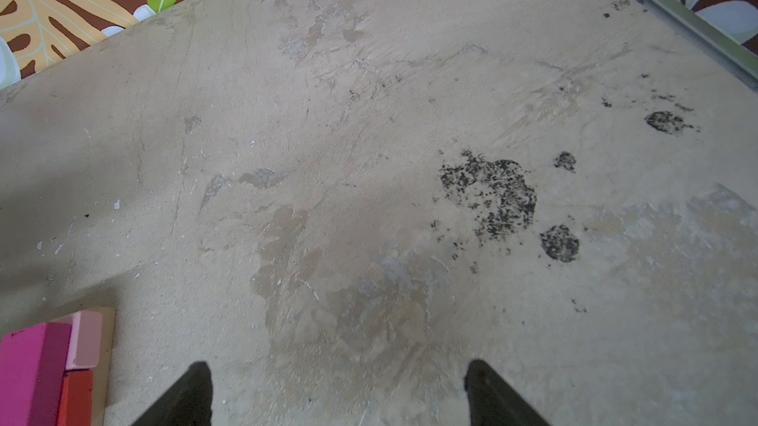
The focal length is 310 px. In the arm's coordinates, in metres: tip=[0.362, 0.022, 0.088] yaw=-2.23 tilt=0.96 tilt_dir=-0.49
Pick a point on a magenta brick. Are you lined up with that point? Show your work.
Magenta brick: at (18, 423)
Where the gripper would land, going straight down: (368, 376)
Gap right in the picture ≈ -0.165 m
Gap up in the picture ≈ -0.018 m
Picture right, in the arm's axes = (cos(yaw), sin(yaw)) = (cos(-2.23), sin(-2.23)) = (-0.612, -0.790)
Picture up, in the arm's axes = (-sin(yaw), cos(yaw)) = (0.790, -0.612)
Move = gap right × picture right + gap up × picture up = -0.165 × (-0.612, -0.790) + (-0.018) × (0.790, -0.612) = (0.087, 0.141) m
New position = tip + move = (0.362, 0.022) + (0.087, 0.141) = (0.449, 0.163) m
Distance to move = √(0.087² + 0.141²) = 0.166 m
Lined up (within 0.02 m)? 0.166 ≥ 0.02, so no
